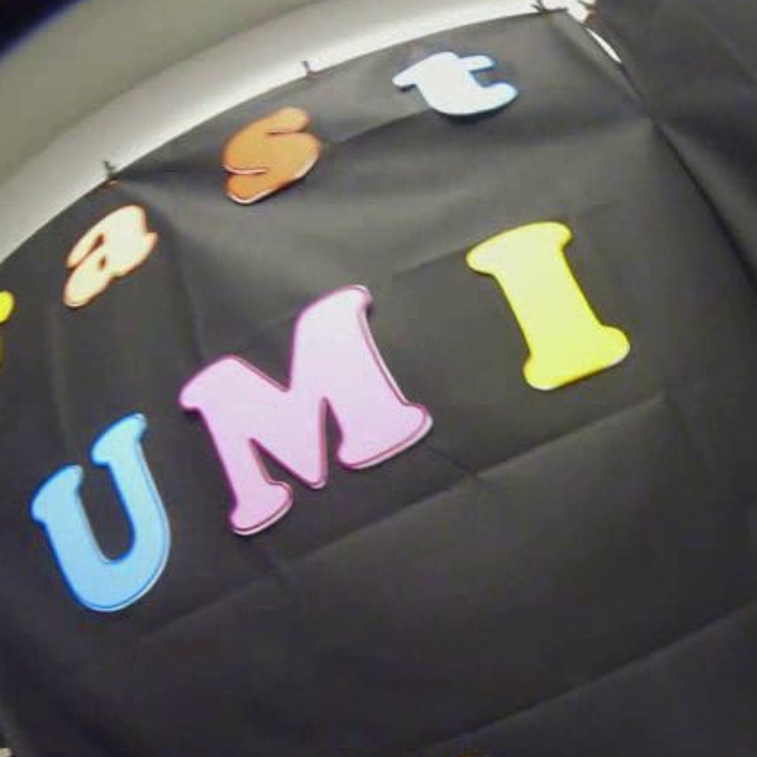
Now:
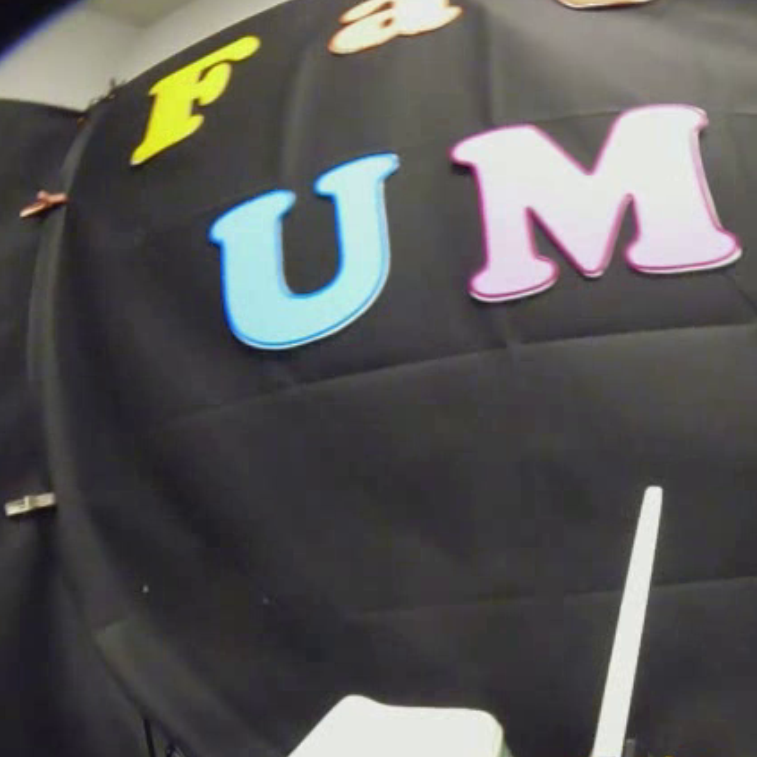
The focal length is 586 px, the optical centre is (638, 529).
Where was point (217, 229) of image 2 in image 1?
[36, 509]
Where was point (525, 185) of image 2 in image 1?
[241, 418]
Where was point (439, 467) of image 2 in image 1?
[269, 679]
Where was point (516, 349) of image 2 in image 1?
[285, 568]
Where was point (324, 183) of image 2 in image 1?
[98, 452]
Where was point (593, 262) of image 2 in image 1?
[314, 473]
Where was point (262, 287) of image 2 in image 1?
[85, 559]
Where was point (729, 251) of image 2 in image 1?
[421, 422]
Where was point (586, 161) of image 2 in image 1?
[281, 378]
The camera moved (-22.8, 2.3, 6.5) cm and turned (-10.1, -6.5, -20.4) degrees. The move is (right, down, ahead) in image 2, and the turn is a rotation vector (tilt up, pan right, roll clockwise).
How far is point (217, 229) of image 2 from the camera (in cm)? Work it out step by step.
Same point in image 1: (36, 509)
Lens distortion: too large to triangulate
Estimated depth ≈ 61.4 cm
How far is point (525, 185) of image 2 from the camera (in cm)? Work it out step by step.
Same point in image 1: (241, 418)
Lens distortion: too large to triangulate
Estimated depth ≈ 63.0 cm
